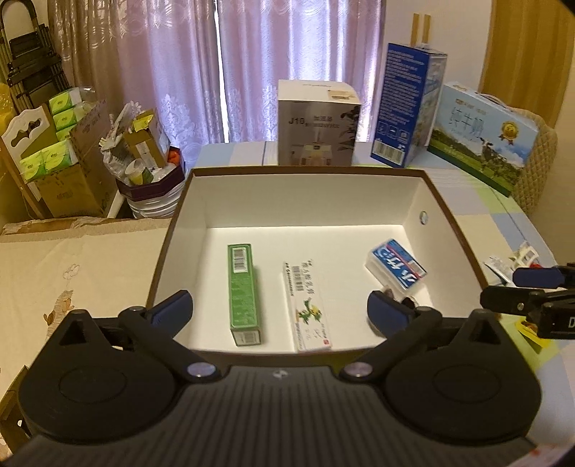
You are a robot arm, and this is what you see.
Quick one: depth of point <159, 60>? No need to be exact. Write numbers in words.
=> thirty-six inches
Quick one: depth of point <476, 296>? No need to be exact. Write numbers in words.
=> nine inches
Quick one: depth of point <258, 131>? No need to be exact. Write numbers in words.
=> fifty-one inches
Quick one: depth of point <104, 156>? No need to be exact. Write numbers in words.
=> twenty-seven inches
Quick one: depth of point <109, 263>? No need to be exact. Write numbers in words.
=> twenty-seven inches
